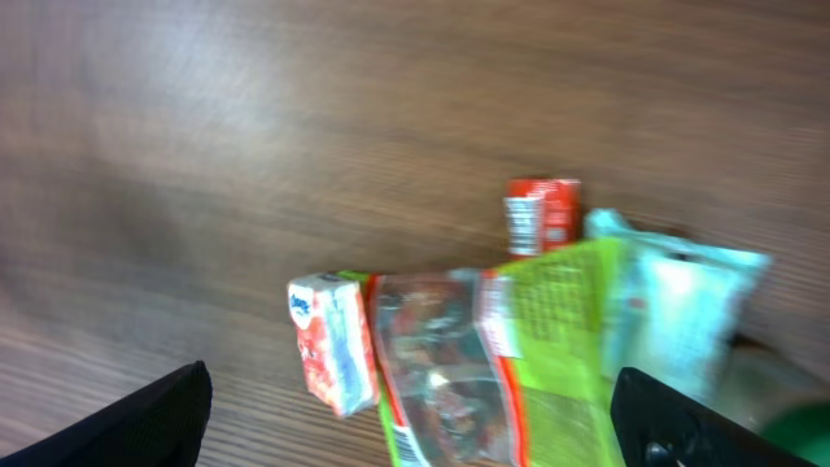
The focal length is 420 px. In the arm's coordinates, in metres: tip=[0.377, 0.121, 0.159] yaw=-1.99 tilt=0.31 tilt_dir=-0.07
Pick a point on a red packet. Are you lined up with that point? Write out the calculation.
Red packet: pixel (542, 199)
Going straight down, the gripper lands at: (442, 250)
Offset right in the picture ≈ 0.057 m
Offset up in the picture ≈ 0.033 m
Picture right, in the arm's axes = (cos(yaw), sin(yaw)) = (cos(-1.99), sin(-1.99)) = (-0.407, -0.913)
Picture up, in the arm's axes = (-sin(yaw), cos(yaw)) = (0.913, -0.407)
Move = offset right · picture right + offset up · picture up = 0.057 · (-0.407, -0.913) + 0.033 · (0.913, -0.407) = (0.007, -0.065) m
Target = tip + move = (0.377, 0.121) + (0.007, -0.065) = (0.384, 0.056) m
Distance to move = √(0.007² + (-0.065)²) = 0.065 m
Lined up (within 0.02 m)? 0.065 ≥ 0.02, so no
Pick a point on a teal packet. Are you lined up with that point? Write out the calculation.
Teal packet: pixel (687, 280)
Going straight down, the gripper lands at: (442, 250)
Offset right in the picture ≈ 0.122 m
Offset up in the picture ≈ -0.005 m
Picture right, in the arm's axes = (cos(yaw), sin(yaw)) = (cos(-1.99), sin(-1.99)) = (-0.407, -0.913)
Picture up, in the arm's axes = (-sin(yaw), cos(yaw)) = (0.913, -0.407)
Move = offset right · picture right + offset up · picture up = 0.122 · (-0.407, -0.913) + (-0.005) · (0.913, -0.407) = (-0.054, -0.109) m
Target = tip + move = (0.377, 0.121) + (-0.054, -0.109) = (0.323, 0.012) m
Distance to move = √((-0.054)² + (-0.109)²) = 0.122 m
Lined up (within 0.02 m)? 0.122 ≥ 0.02, so no
